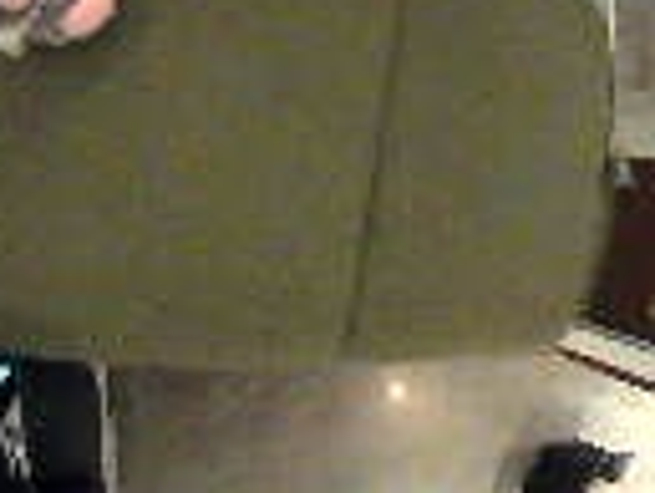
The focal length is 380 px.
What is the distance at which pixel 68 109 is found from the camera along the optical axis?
0.32 m

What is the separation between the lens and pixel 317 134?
42.9 cm

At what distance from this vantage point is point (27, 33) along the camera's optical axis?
9.69 inches

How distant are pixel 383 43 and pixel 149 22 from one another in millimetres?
282

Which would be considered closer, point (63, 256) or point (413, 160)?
point (63, 256)

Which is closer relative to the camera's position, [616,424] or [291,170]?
[291,170]

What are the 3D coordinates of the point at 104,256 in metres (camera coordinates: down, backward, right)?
(0.015, -0.362, -0.231)

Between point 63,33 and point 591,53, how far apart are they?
89.6cm

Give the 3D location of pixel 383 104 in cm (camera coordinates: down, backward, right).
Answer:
(-17.9, -45.6, 7.1)

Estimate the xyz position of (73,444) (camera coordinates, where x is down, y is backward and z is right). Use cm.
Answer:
(30.4, -47.1, -37.7)

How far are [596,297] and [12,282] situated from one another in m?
2.01

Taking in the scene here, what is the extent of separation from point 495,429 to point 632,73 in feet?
5.76

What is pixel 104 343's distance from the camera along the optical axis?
378 millimetres

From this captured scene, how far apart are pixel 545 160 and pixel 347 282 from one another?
1.398 ft

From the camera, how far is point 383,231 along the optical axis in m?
0.49

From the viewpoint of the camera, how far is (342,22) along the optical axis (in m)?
0.41

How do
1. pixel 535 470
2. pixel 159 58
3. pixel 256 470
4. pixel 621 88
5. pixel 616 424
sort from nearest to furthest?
pixel 159 58
pixel 256 470
pixel 621 88
pixel 535 470
pixel 616 424

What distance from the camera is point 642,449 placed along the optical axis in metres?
2.17

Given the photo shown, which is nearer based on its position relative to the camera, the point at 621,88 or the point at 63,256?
the point at 63,256

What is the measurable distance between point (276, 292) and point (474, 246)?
31.2 cm

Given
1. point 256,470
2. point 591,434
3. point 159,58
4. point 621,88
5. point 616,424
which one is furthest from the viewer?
point 616,424

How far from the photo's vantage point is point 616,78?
1.46 m

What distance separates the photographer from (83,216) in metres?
0.35
